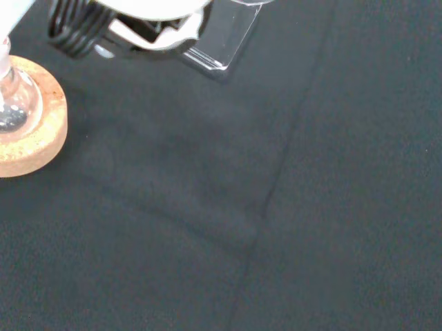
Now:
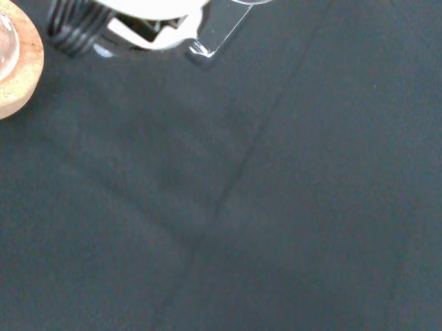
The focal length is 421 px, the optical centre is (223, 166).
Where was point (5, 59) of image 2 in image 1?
[32, 111]
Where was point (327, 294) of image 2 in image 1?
[406, 283]
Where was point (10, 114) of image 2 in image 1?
[49, 161]
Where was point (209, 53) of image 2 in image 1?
[224, 66]
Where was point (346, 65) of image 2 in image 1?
[371, 45]
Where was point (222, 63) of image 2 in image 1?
[238, 71]
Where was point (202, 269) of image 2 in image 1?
[261, 276]
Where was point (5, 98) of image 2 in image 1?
[37, 145]
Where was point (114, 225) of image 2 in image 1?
[163, 246]
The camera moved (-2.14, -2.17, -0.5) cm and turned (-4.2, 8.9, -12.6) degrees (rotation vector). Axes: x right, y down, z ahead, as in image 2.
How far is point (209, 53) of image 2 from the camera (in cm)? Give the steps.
Same point in image 1: (224, 66)
Lens distortion: small
With the camera's turn undone = (224, 66) rotated by (4.2, -8.9, 12.6) degrees = (184, 27)
Disparity in y = 27 - 53 = -26 px
Pixels from centre = 27 - 166 = -139 px
Depth = (focal length * move down - pixels from centre * move ahead) / disparity = (421 * (-2.17) - (-139) * (-0.5)) / (-26) = (-913.57 - 69.5) / (-26) = -983.07 / (-26) = 37.8 cm
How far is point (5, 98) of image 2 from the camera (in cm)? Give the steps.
Same point in image 1: (37, 145)
Lens distortion: small
With the camera's turn undone = (37, 145) rotated by (4.2, -8.9, 12.6) degrees = (-36, 59)
Disparity in x = -36 - 5 = -41 px
Pixels from centre = -36 - 223 = -259 px
Depth = (focal length * move right - pixels from centre * move ahead) / disparity = (421 * (-2.14) - (-259) * (-0.5)) / (-41) = (-900.94 - 129.5) / (-41) = -1030.44 / (-41) = 25.1 cm
